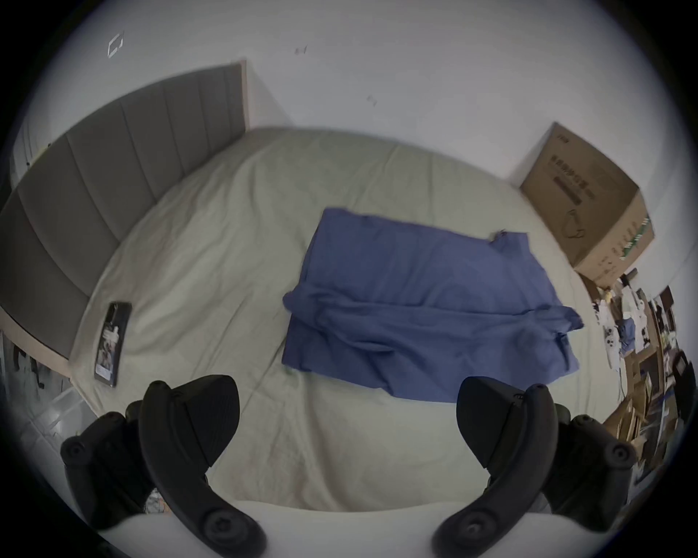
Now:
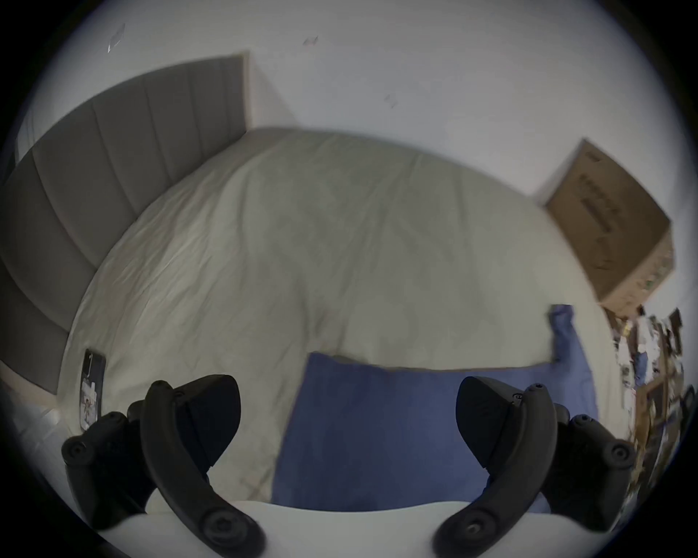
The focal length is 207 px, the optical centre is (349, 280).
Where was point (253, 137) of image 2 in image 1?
[252, 136]
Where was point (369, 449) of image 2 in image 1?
[354, 342]
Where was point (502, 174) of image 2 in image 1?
[477, 160]
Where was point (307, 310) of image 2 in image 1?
[306, 250]
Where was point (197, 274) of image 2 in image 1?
[220, 233]
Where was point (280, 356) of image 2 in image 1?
[287, 279]
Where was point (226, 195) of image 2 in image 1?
[237, 180]
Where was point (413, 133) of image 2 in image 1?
[393, 127]
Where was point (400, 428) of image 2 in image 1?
[378, 328]
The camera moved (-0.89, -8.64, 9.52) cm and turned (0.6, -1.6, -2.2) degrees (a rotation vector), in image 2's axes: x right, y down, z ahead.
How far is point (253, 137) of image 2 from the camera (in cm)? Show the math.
Match in image 1: (252, 136)
Lens distortion: too large to triangulate
Estimated depth ~ 58.7 cm
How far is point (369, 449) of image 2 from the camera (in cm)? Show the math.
Match in image 1: (354, 342)
Lens distortion: too large to triangulate
Estimated depth ~ 16.1 cm
